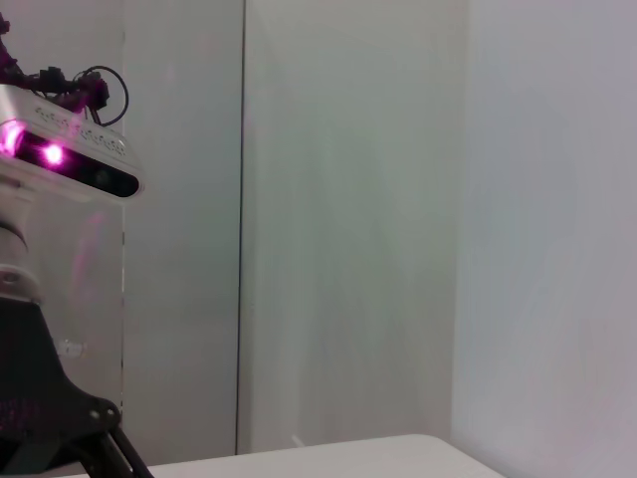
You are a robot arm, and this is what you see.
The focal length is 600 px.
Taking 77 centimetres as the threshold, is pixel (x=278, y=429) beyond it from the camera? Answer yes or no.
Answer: Yes.
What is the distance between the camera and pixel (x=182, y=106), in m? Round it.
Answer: Around 1.88 metres.
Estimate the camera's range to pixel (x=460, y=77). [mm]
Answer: Around 1002 millimetres.
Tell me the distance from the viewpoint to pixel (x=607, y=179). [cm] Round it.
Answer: Around 55 centimetres.
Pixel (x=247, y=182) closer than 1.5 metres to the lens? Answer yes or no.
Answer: No.
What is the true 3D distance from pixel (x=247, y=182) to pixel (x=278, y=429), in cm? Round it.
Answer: Around 76 centimetres.
